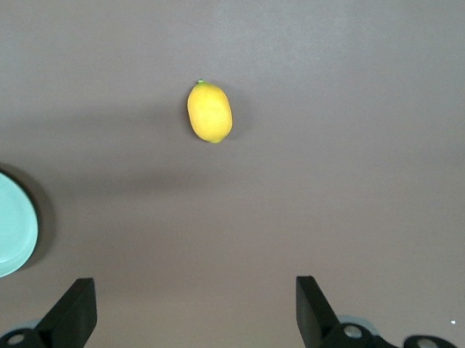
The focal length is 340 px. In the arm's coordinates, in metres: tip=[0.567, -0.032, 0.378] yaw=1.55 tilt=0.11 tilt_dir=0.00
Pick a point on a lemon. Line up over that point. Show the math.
Lemon: at (210, 114)
Spot straight below the gripper: (208, 143)
Gap right in the image ≈ 0.004 m
Gap up in the image ≈ 0.045 m
Image right, in the arm's axes = (cos(yaw), sin(yaw)) = (cos(1.55), sin(1.55)) = (0.021, 1.000)
Image up, in the arm's axes = (-sin(yaw), cos(yaw)) = (-1.000, 0.021)
Move = gap right × image right + gap up × image up = 0.004 × (0.021, 1.000) + 0.045 × (-1.000, 0.021) = (-0.045, 0.005) m
Goal = tip + move = (0.567, -0.032) + (-0.045, 0.005) = (0.522, -0.027) m
Distance to move = √((-0.045)² + 0.005²) = 0.045 m
Lined up before moving (within 0.02 m)? 0.045 ≥ 0.02, so no
